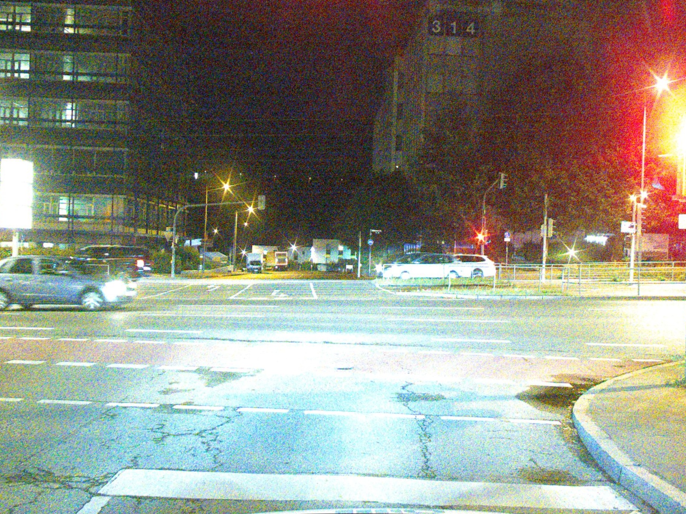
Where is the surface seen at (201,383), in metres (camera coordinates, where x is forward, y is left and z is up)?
(8.34, 1.70, -1.44)

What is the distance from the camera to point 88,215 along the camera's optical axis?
195 ft

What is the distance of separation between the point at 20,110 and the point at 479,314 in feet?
174

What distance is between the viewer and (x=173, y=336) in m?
13.0

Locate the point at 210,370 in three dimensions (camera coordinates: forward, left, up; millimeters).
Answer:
(9204, 1751, -1429)

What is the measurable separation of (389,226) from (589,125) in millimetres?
17255

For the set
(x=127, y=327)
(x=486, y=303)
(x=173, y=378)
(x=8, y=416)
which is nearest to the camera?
(x=8, y=416)

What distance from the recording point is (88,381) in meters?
8.25

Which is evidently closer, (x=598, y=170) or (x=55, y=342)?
(x=55, y=342)

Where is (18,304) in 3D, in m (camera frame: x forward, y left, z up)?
(18.37, 8.55, -1.19)

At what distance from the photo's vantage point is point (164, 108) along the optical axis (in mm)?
67209

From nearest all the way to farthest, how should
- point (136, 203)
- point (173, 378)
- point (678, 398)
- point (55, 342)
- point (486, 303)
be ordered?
point (678, 398) < point (173, 378) < point (55, 342) < point (486, 303) < point (136, 203)

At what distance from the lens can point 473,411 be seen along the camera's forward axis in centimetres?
723

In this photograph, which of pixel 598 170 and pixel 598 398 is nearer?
pixel 598 398

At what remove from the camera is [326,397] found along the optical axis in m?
7.72

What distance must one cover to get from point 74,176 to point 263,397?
5656 centimetres

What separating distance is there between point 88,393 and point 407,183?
5364 cm

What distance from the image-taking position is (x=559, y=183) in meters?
51.5

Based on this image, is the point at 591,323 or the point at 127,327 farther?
the point at 591,323

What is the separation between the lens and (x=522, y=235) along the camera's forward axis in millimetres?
62237

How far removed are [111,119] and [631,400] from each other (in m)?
62.4

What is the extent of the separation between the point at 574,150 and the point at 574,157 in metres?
0.58

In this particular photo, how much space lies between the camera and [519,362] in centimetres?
1065
